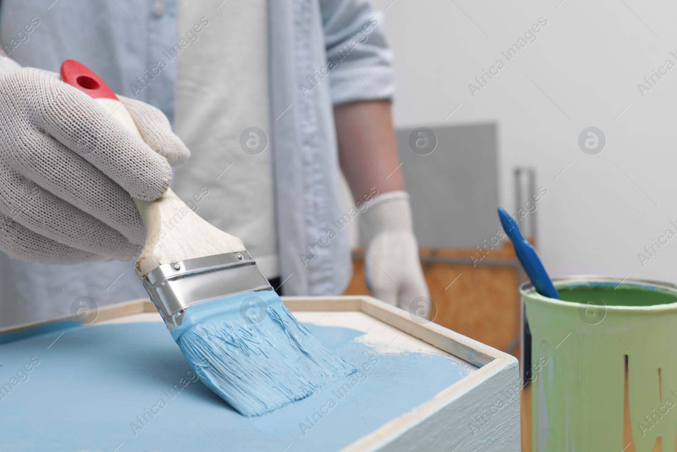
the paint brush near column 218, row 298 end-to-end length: 215mm.
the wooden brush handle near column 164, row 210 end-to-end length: 136mm.
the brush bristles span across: 64mm.
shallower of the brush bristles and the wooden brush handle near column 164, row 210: The brush bristles.
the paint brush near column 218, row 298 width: 56mm.
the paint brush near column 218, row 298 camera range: 314mm.
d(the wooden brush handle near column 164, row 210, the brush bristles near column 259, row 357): 110mm.
